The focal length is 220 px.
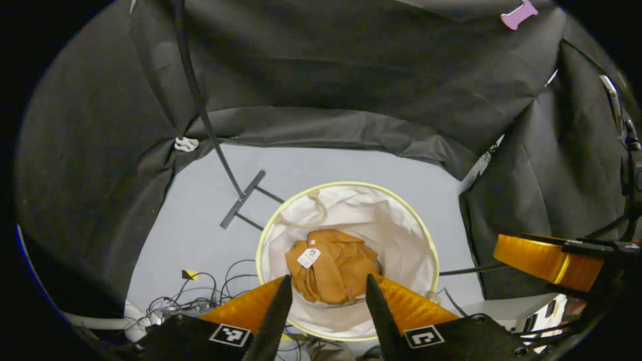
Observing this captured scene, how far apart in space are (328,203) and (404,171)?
2.377 feet

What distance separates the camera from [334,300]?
0.601 metres

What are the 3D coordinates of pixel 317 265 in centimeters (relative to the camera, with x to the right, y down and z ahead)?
(-1.4, 31.3, 65.6)

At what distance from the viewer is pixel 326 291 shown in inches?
24.27

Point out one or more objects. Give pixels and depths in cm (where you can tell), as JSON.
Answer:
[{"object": "crumpled brown garment", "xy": [335, 269], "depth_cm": 65.3}, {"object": "laundry hamper", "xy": [422, 243]}]

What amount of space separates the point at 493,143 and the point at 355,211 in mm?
944

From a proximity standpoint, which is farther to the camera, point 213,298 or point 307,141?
point 307,141

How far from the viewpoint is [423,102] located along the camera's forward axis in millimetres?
758

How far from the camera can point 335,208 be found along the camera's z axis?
53.5 cm

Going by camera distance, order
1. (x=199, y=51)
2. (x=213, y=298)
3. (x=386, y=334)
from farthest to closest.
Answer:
(x=213, y=298) > (x=199, y=51) > (x=386, y=334)

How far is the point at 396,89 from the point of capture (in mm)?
715

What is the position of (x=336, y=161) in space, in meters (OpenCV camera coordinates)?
(0.078, -0.111, 1.089)

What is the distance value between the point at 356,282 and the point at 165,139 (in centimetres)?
106.4

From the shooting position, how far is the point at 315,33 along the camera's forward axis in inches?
19.81

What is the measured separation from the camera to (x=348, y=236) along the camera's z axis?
730mm

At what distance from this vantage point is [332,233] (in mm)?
727

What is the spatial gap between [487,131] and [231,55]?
1.174m
